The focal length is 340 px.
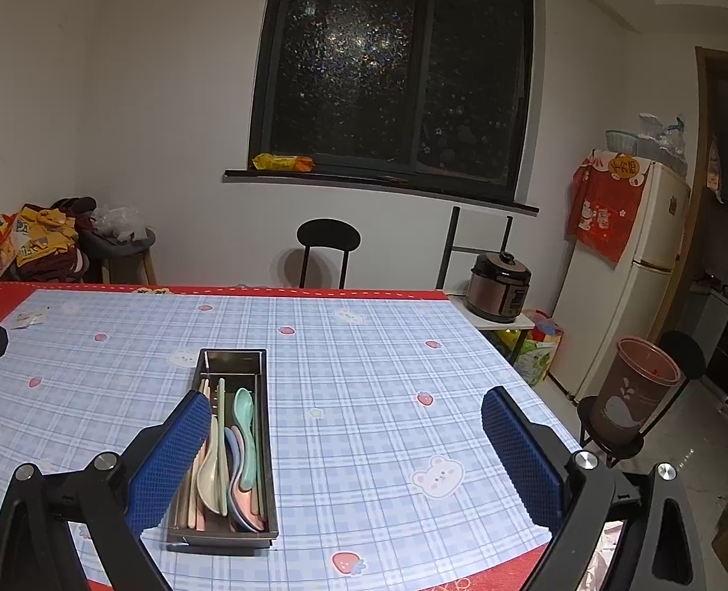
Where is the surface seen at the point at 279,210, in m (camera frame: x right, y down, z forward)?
(-0.354, -0.363, 1.360)

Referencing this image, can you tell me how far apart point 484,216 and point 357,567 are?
164.4 centimetres

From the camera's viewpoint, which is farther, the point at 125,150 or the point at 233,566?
the point at 125,150

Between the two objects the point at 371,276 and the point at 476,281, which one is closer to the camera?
the point at 476,281

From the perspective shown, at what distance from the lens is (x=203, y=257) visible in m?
1.355

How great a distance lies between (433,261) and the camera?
1649 mm

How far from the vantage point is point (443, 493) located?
323 mm

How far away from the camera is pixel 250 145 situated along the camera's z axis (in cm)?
123.4

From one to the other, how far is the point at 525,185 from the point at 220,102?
61.65 inches

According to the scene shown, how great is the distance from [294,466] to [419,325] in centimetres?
40.9

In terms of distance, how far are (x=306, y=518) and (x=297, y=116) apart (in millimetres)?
1464

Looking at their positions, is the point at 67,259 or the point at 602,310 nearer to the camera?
the point at 67,259

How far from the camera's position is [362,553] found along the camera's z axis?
248mm

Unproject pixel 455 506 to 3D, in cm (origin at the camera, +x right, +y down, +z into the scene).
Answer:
(10.4, 23.0, 30.6)

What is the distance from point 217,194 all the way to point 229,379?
3.513ft

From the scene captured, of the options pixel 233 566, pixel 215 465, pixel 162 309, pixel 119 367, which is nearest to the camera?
pixel 233 566

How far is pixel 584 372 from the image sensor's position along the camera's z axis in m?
1.531

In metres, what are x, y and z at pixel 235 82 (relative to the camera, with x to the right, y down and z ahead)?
(-0.510, -0.875, 1.094)

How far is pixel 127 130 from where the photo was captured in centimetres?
103.1

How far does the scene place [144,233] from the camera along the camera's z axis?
106.5cm

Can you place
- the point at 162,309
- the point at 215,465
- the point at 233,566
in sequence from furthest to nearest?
the point at 162,309 → the point at 215,465 → the point at 233,566

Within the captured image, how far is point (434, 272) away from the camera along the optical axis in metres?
1.678

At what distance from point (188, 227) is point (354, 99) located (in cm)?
93.9
